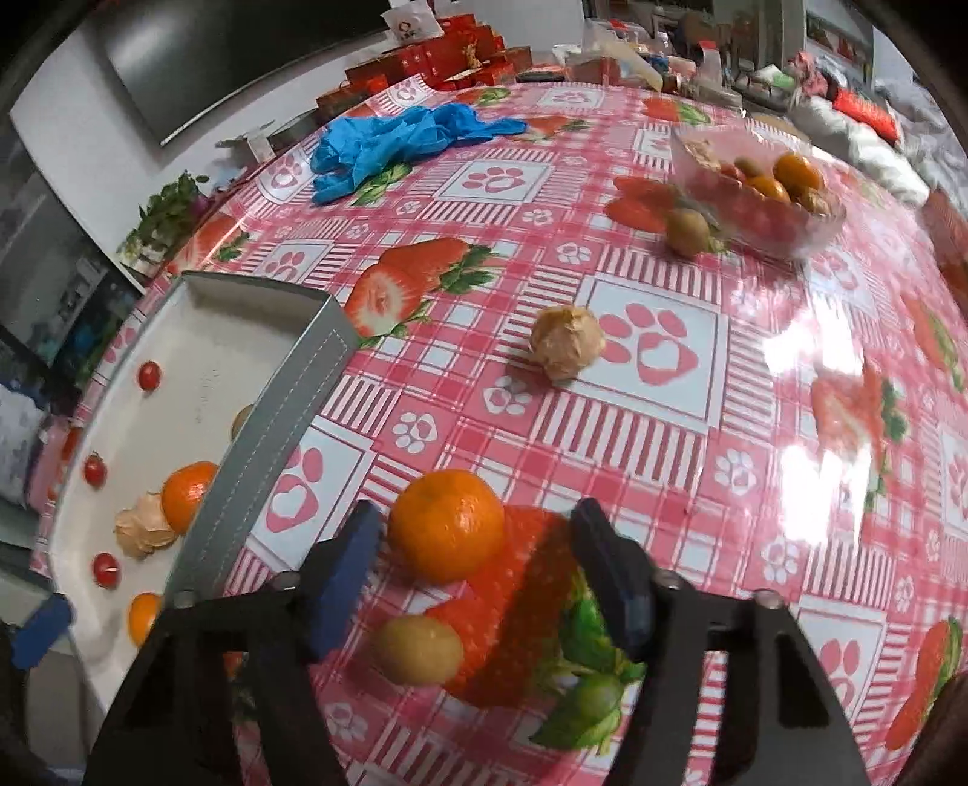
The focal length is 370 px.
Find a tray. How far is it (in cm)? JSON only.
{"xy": [233, 342], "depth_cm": 20.6}
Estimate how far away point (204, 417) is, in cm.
18.2
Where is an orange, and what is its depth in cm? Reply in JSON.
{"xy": [445, 525], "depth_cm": 10.1}
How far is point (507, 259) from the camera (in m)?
0.190
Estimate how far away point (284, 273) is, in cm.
23.7
